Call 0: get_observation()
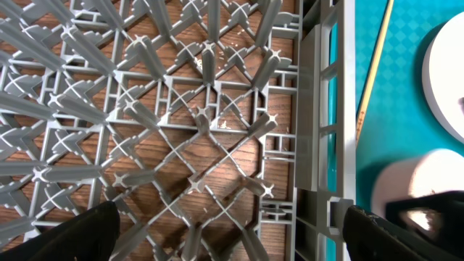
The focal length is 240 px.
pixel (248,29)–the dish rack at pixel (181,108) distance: 11.8 centimeters
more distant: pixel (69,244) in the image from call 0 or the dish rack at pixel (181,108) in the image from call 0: The dish rack at pixel (181,108) in the image from call 0
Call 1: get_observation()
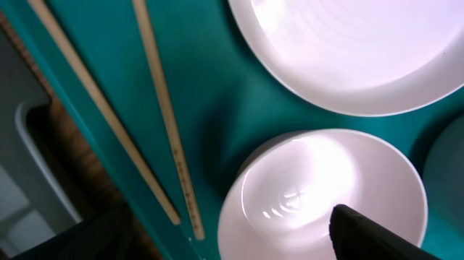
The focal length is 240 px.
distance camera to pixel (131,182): 15.9 centimeters
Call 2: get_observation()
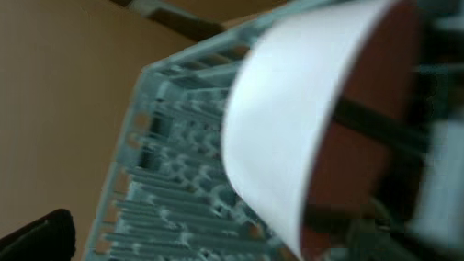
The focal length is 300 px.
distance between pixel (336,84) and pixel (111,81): 60.5 centimeters
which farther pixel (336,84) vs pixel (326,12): Pixel (326,12)
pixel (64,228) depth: 8.7 centimeters
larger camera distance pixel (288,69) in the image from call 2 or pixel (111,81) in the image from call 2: Pixel (111,81) in the image from call 2
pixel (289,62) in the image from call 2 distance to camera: 12.1 centimeters
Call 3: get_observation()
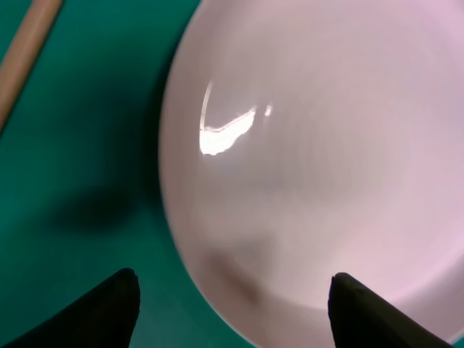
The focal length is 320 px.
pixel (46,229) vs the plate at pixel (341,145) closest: Pixel (46,229)
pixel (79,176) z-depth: 12.3 centimeters
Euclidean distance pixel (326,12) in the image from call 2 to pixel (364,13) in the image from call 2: 2.2 centimeters
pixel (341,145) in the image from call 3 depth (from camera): 14.6 centimeters
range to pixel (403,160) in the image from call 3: 15.6 centimeters
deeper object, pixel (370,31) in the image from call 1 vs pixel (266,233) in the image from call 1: Pixel (266,233) in the image from call 1
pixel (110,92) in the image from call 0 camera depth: 24.5 centimeters
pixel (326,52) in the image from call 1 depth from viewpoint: 15.0 centimeters
